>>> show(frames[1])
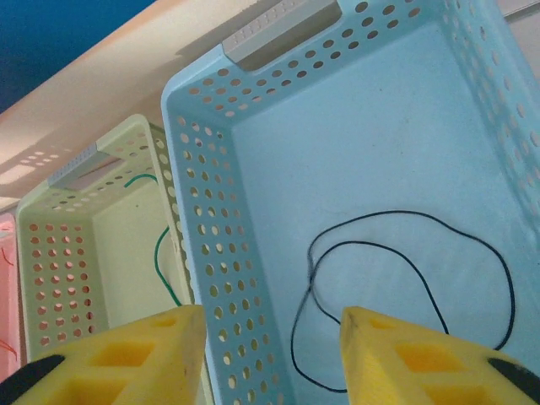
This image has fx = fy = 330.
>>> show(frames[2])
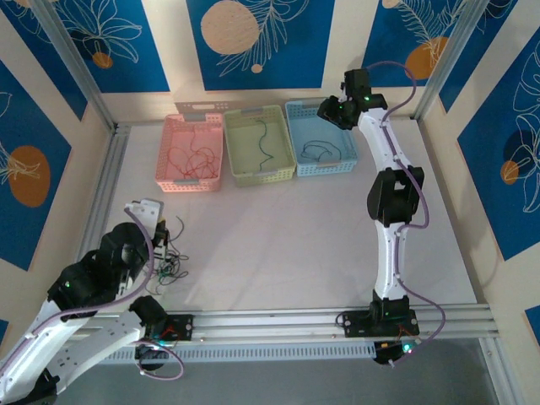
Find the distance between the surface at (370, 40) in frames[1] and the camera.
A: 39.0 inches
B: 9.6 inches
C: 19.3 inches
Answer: B
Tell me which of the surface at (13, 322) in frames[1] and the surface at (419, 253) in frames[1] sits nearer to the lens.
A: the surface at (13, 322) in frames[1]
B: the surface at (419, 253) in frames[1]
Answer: B
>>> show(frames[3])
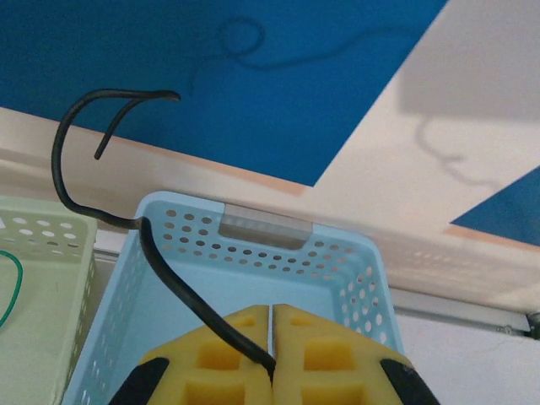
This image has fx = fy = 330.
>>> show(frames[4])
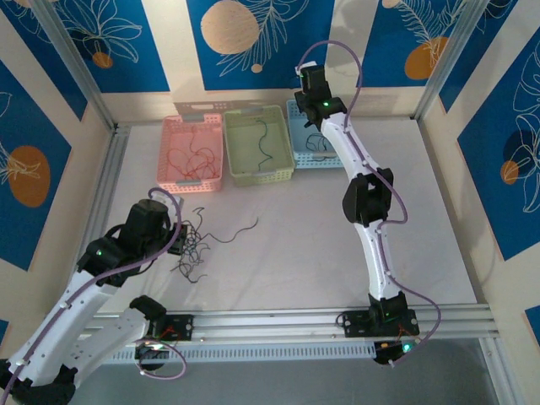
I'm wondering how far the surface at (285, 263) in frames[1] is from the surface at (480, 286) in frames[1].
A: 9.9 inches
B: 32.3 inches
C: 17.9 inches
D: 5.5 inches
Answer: D
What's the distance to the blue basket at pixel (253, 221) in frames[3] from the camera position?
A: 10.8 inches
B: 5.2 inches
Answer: A
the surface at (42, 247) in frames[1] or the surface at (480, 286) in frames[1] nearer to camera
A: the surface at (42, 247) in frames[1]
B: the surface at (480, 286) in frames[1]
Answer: B
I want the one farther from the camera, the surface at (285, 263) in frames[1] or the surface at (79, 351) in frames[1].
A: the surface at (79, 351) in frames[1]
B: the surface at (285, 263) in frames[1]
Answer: B
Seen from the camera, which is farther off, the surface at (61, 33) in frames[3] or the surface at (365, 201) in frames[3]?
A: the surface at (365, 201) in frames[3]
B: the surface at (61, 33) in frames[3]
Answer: A
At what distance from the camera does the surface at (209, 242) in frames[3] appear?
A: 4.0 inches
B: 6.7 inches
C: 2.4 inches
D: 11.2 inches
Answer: D
